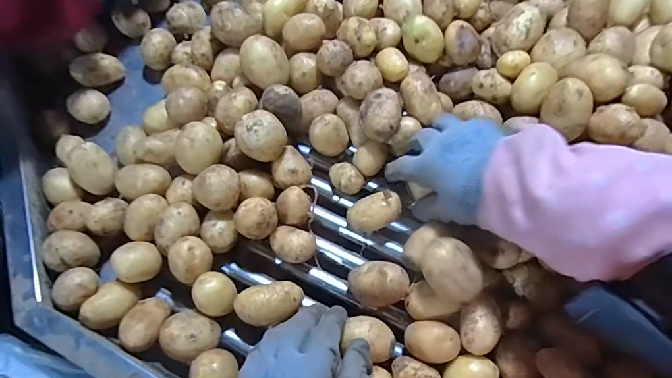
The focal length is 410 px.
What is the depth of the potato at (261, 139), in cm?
41.1
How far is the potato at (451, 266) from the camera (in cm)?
35.2
